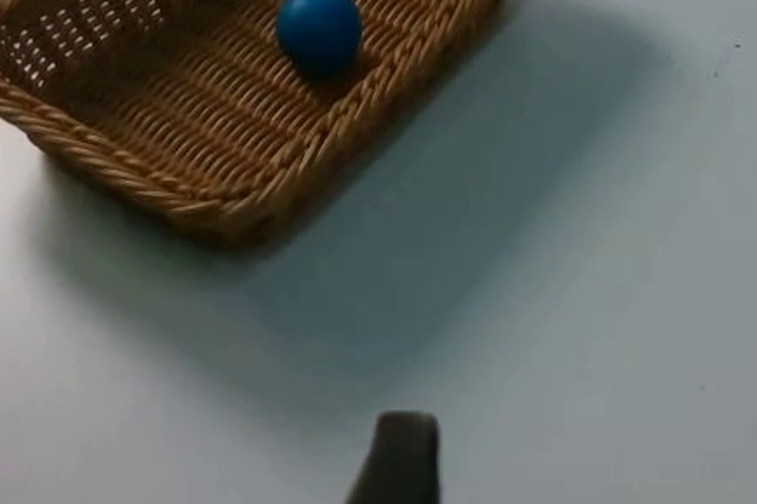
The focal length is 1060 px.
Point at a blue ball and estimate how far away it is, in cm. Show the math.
Pixel: (319, 26)
Edges: (277, 31), (361, 31)
Size in pixels = 361 - 277 = 84 px
Actual size ≈ 4.2 cm
Depth = focal length × actual size / size in pixels = 1060 × 4.2 / 84 = 53.0 cm
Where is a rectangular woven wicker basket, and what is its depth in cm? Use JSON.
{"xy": [129, 53], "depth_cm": 57.1}
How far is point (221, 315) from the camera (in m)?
0.468
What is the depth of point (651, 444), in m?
0.425
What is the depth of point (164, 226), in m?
0.502
